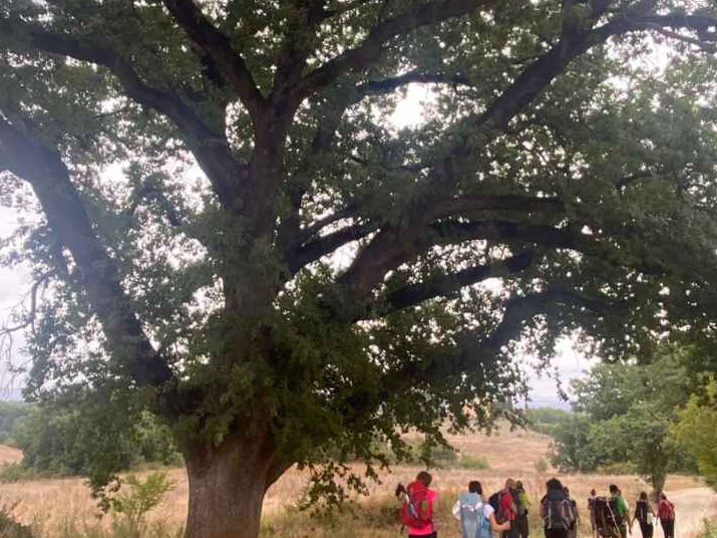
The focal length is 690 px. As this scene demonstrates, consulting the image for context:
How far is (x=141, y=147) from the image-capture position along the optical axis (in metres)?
15.3

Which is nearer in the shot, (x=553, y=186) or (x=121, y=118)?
(x=553, y=186)

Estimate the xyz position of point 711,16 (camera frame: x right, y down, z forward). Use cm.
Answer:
(577, -412, 1110)

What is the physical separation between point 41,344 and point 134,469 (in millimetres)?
33872

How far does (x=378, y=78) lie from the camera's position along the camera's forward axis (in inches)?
572

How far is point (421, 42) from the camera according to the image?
41.5 ft

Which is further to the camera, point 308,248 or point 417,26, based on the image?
point 308,248

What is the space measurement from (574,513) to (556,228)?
512 centimetres

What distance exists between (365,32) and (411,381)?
7184 mm

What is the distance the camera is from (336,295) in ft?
38.6

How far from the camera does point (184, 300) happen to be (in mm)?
11276

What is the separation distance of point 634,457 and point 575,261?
25502 millimetres

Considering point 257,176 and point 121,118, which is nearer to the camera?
point 257,176

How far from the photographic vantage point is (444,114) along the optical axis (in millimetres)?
15162

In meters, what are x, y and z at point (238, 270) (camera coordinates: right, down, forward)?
(-1.86, 0.02, 10.78)

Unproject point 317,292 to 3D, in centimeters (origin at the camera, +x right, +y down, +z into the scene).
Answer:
(-70, 40, 1196)

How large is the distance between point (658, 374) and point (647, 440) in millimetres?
5238

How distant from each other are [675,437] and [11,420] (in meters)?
45.1

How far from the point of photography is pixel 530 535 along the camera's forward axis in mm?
20833

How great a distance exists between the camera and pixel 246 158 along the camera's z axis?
1516cm

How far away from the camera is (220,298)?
1157 centimetres
